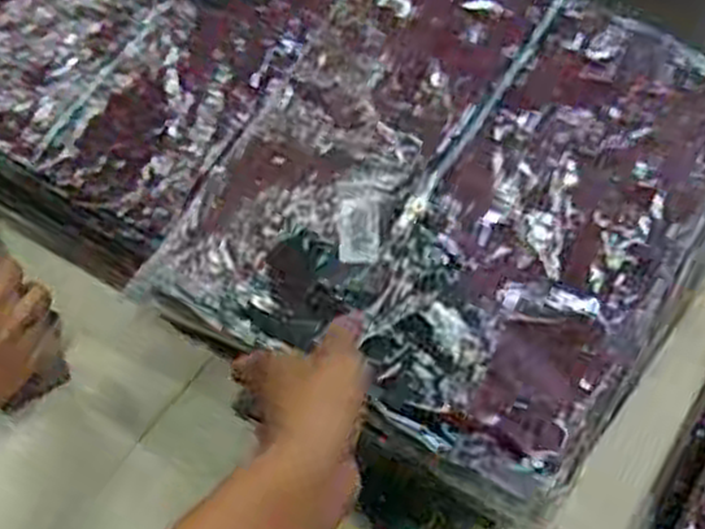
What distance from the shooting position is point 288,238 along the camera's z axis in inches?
24.18

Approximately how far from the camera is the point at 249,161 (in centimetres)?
65.6

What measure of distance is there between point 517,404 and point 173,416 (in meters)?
0.36

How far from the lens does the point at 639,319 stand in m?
0.61

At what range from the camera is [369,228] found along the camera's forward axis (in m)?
0.61

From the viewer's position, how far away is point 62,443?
792mm

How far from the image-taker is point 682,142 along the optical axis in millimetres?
651

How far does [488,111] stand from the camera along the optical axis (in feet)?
2.11

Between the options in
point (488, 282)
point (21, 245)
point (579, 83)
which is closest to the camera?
point (488, 282)

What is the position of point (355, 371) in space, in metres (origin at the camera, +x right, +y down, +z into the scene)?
(0.001, 0.054, 0.471)

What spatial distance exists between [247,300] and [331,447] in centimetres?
17.2

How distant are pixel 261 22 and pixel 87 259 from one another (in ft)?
0.92

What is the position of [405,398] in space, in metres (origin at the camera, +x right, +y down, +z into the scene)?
(0.031, 0.080, 0.559)

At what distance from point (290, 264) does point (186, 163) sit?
0.27 metres

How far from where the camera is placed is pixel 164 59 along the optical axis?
88.3cm

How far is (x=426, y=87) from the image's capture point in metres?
0.66

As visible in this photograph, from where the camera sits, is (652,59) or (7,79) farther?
(7,79)

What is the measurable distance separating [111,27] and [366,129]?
372mm

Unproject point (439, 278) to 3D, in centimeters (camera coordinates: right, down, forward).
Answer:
(5.2, 1.0, 58.7)

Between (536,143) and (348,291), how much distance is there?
159 mm

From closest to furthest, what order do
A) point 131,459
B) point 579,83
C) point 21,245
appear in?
point 579,83 < point 131,459 < point 21,245

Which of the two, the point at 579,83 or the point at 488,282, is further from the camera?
the point at 579,83
